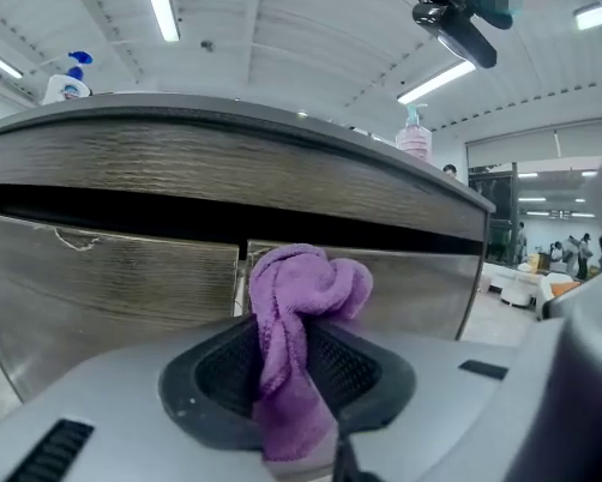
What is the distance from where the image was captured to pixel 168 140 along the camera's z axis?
85 mm

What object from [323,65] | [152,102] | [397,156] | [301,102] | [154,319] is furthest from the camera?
[301,102]

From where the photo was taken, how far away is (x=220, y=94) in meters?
2.34

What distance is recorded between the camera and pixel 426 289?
0.17 metres

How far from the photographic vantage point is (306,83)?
2273mm

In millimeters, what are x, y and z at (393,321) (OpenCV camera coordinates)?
(90, 78, 161)

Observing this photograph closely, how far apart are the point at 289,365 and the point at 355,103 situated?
3.73m

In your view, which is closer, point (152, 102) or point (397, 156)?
point (152, 102)

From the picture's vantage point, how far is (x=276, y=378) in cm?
9.4

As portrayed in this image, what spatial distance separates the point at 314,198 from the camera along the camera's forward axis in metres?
0.12

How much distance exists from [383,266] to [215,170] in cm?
15.0

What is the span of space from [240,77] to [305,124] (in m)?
3.23

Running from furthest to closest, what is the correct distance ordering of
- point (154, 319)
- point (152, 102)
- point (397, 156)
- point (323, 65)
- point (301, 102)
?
point (301, 102) → point (323, 65) → point (397, 156) → point (154, 319) → point (152, 102)

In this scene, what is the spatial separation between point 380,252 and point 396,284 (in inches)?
1.28

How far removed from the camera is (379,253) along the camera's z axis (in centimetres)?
16.0

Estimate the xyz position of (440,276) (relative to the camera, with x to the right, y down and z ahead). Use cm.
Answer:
(15.4, 4.1, 17.7)

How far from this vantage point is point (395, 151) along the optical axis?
0.14 metres

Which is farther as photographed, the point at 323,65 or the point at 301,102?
the point at 301,102

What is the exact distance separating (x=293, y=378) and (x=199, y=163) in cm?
14.4

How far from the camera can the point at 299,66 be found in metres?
1.91

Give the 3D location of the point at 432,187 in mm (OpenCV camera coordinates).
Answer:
(143, -54, 172)

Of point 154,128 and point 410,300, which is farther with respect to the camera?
point 410,300

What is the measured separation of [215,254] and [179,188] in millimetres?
48
